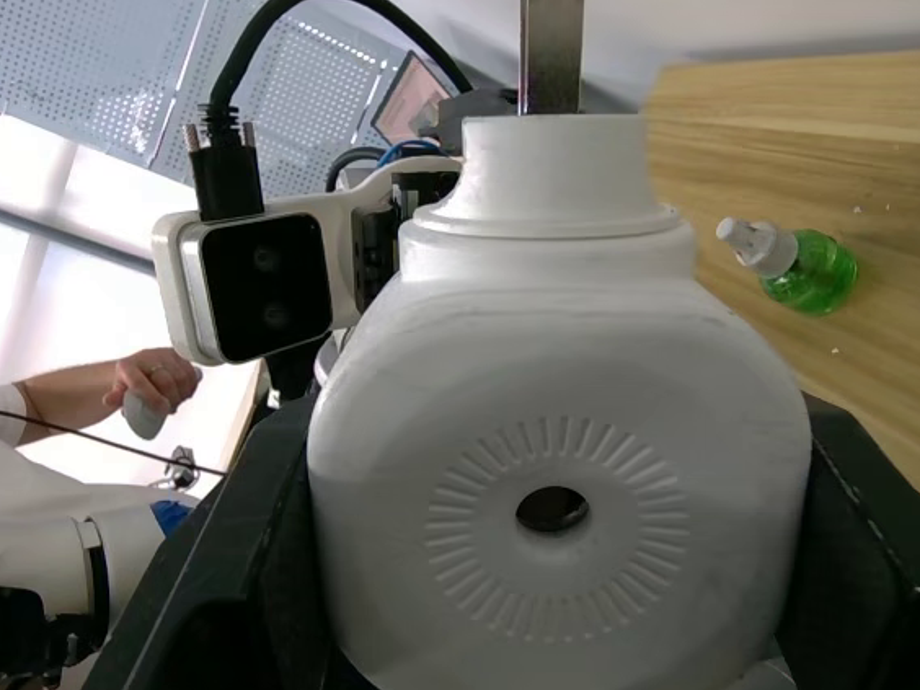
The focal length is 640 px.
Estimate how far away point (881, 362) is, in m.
0.319
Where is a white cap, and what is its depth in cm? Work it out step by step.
Position in the image: (765, 247)
Edge pixels: (717, 232), (795, 260)
Size in the image = √((795 − 717)² + (260 − 232)²) = 83 px
True size ≈ 4.4 cm
Distance = focal length × true size ÷ size in the image = 640 × 4.4 ÷ 83 = 33.9 cm
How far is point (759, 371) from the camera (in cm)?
6.7
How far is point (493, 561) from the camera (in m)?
0.072
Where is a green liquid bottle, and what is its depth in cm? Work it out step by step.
Position in the image: (809, 274)
Edge pixels: (769, 295), (796, 231)
Size in the image = √((796 − 769)² + (295 − 231)²) = 69 px
True size ≈ 4.0 cm
Distance = focal length × true size ÷ size in the image = 640 × 4.0 ÷ 69 = 37.1 cm
